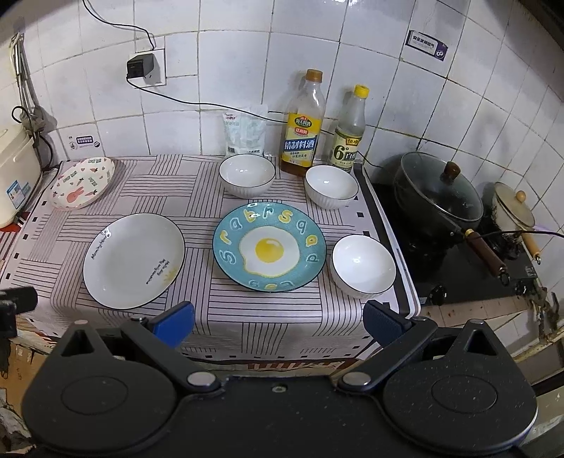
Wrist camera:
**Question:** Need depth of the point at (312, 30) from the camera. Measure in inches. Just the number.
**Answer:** 16.7

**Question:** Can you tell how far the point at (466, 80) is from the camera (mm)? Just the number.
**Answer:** 473

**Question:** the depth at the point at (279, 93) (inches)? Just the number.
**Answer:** 21.7

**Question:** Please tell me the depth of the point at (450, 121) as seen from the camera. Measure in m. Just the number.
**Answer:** 0.585

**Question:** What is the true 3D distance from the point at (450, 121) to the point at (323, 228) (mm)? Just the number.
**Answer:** 526

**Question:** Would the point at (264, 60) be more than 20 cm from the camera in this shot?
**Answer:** Yep.

